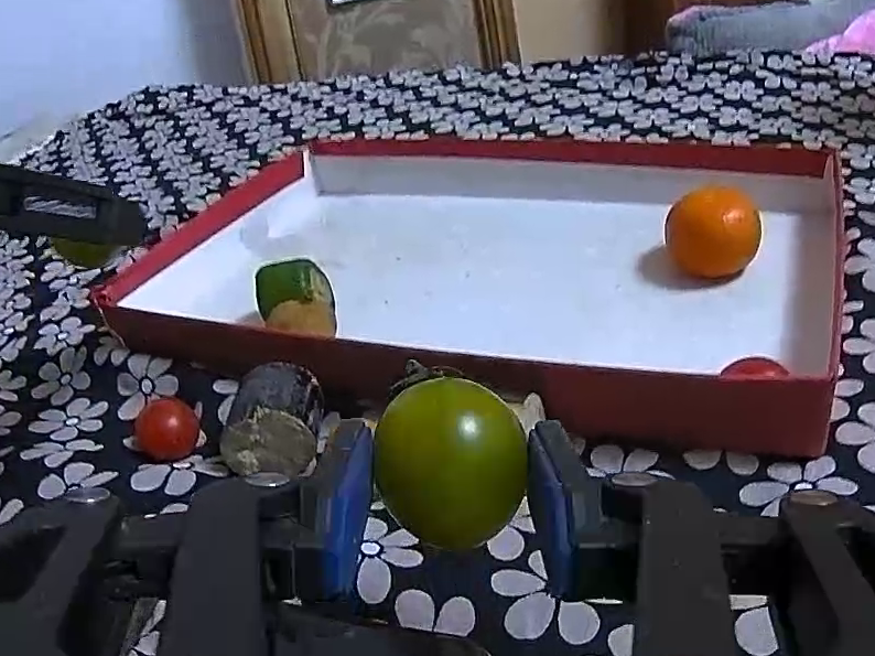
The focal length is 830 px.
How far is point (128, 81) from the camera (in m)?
1.152
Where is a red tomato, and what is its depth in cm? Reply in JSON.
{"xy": [165, 432], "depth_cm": 29.3}
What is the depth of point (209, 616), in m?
0.065
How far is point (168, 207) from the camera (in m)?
0.573
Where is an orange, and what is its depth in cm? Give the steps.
Pixel: (710, 228)
Edges: (713, 185), (713, 279)
Size in the image = 279 - 185 = 94 px
Physical size: about 4.1 cm
Depth = focal length * physical size / size in the image = 830 * 4.1 / 94 = 36.2 cm
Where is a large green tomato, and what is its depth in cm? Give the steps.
Pixel: (453, 456)
Edges: (450, 378), (450, 549)
Size in the image = 549 - 378 = 171 px
Physical size: about 2.8 cm
Depth = focal length * physical size / size in the image = 830 * 2.8 / 171 = 13.6 cm
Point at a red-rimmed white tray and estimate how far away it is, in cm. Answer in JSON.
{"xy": [514, 262], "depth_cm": 39.6}
